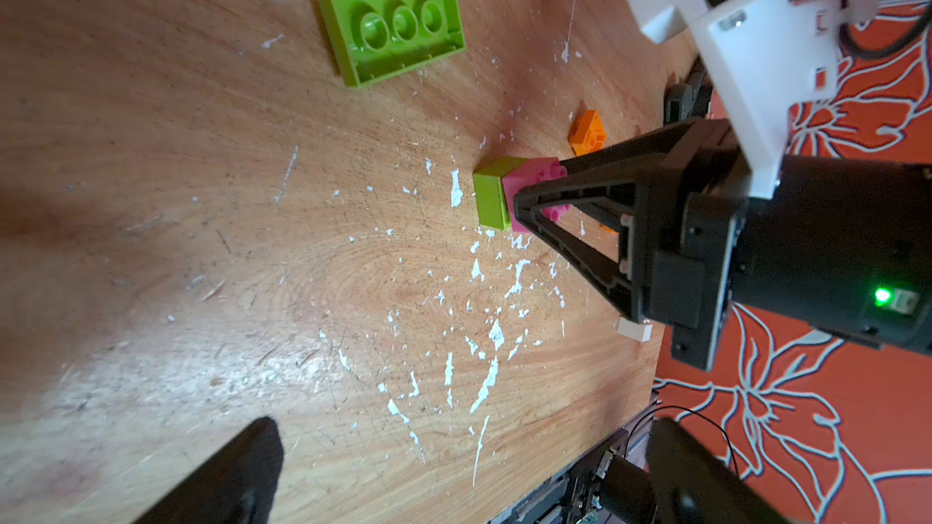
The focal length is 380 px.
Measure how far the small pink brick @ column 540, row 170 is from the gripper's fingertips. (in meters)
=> 0.144 m.
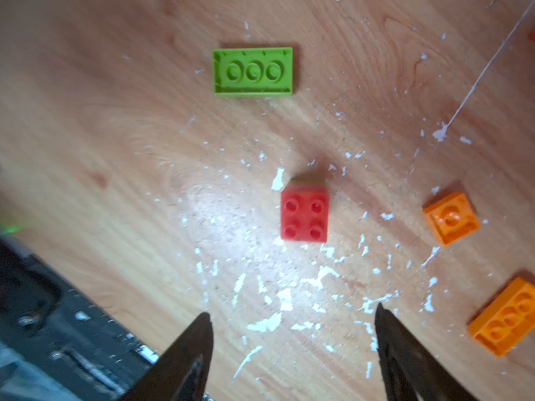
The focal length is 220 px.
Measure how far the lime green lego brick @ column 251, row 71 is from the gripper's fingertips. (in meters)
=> 0.173 m.
